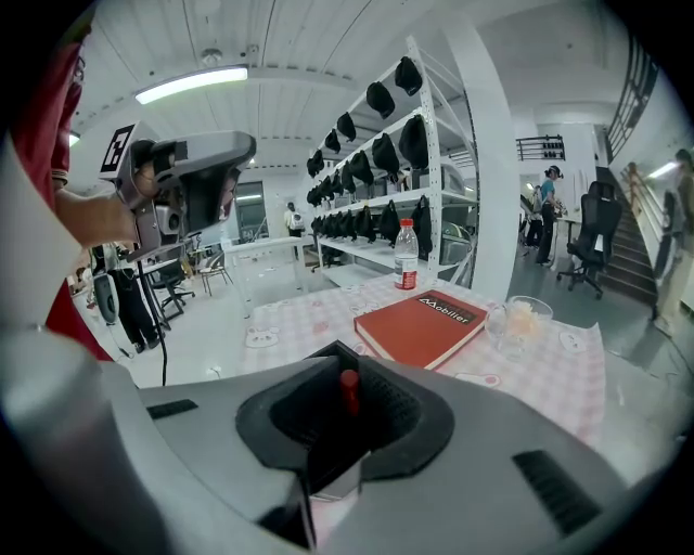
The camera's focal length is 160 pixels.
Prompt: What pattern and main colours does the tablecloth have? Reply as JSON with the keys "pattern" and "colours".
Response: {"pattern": "checked, with cartoon animal faces", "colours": ["pink", "white"]}

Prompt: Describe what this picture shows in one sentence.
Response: A gripper's wide-angle camera looks over a table with a book, a bottle and a glass cup, in a large white room with shelves of black items and a few people in the background.

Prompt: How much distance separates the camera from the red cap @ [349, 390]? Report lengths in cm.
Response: 9.3

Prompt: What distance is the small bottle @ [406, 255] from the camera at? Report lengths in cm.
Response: 42.2

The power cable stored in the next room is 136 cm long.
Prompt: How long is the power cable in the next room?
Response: 136 cm

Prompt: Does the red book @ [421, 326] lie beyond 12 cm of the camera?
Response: Yes

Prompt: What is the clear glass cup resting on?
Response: The glass cup is on the cloth-covered table.

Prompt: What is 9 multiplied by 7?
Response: 63

